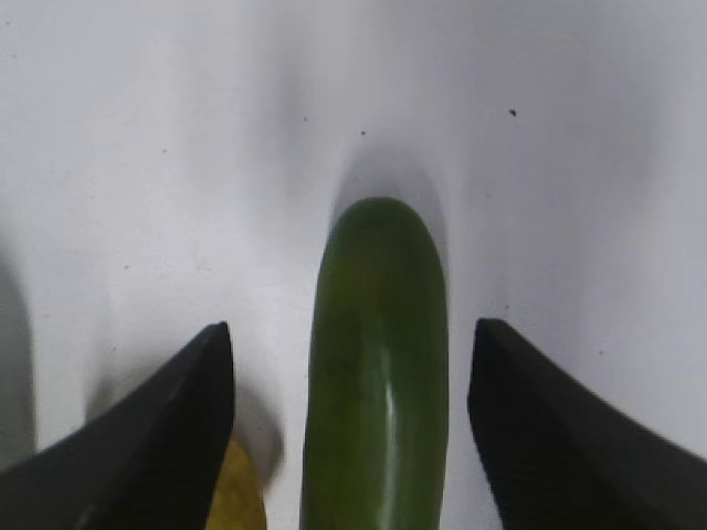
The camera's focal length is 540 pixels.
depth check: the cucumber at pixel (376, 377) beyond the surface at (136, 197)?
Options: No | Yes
No
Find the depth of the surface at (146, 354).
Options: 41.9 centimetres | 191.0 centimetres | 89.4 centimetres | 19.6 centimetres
19.6 centimetres
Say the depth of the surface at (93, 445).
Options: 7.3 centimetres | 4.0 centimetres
7.3 centimetres
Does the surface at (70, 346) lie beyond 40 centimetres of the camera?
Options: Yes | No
No
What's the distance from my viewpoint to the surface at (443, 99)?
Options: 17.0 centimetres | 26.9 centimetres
17.0 centimetres
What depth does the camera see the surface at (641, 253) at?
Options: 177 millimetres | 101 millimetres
177 millimetres
